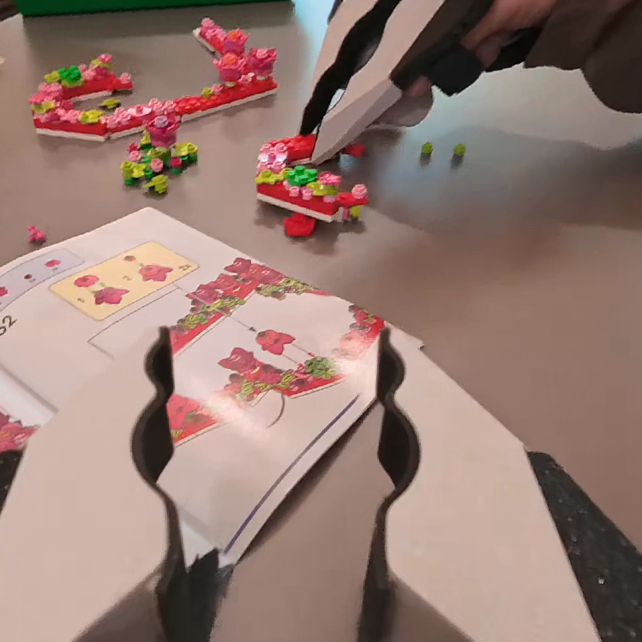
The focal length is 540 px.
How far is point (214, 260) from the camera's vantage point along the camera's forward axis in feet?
0.885

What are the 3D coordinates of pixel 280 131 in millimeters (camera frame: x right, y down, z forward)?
(-30, -122, 376)

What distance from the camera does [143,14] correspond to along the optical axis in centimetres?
53.7

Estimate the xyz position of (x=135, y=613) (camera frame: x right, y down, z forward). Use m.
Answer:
(-0.023, 0.037, 0.061)

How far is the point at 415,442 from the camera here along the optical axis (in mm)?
94

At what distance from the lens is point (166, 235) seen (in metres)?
0.282

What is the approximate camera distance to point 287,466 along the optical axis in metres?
0.180

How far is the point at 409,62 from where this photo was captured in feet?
0.974

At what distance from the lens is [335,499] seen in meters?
0.179

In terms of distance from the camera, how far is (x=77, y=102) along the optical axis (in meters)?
0.394

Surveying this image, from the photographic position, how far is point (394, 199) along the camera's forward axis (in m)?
0.324
